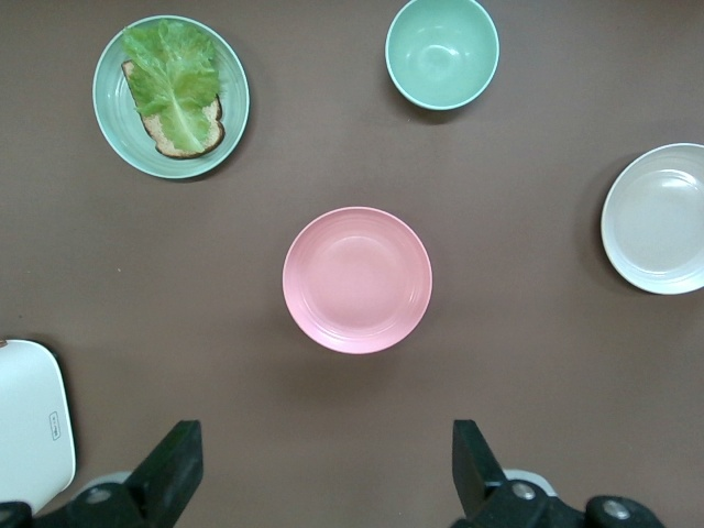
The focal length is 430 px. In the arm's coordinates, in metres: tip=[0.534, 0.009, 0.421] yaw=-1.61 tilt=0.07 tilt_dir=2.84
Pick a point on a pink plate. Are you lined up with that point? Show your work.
Pink plate: at (358, 275)
Where the gripper would land: (353, 266)
Gap right in the picture: about 0.006 m
Gap up in the picture: about -0.013 m
Picture right, in the arm's axes = (cos(yaw), sin(yaw)) = (cos(-1.61), sin(-1.61)) = (-0.039, -0.999)
Picture up, in the arm's axes = (-sin(yaw), cos(yaw)) = (0.999, -0.039)
Move = gap right * picture right + gap up * picture up = 0.006 * (-0.039, -0.999) + (-0.013) * (0.999, -0.039) = (-0.013, -0.005) m
Goal = tip + move = (0.534, 0.009) + (-0.013, -0.005) = (0.521, 0.004) m
Distance to move = sqrt((-0.013)^2 + (-0.005)^2) = 0.014 m
Lined up (within 0.02 m)? 0.014 < 0.02, so yes
